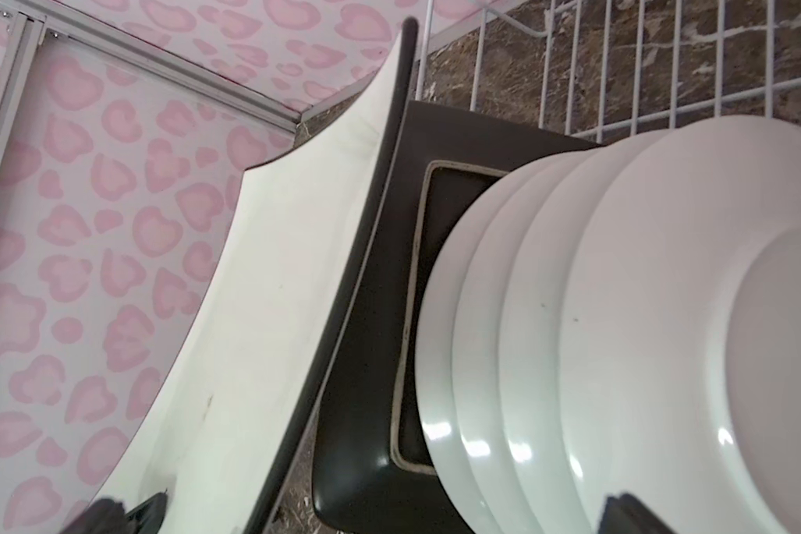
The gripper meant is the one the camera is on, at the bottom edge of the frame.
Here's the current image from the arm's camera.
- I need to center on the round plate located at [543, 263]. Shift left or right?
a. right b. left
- a.
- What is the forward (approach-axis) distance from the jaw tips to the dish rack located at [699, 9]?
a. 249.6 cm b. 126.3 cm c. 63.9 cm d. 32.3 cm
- d.
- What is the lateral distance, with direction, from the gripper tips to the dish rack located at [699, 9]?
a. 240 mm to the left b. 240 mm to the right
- b.
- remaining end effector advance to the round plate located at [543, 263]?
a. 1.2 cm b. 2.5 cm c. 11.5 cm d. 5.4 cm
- c.
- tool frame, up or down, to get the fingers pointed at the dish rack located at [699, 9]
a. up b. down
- a.
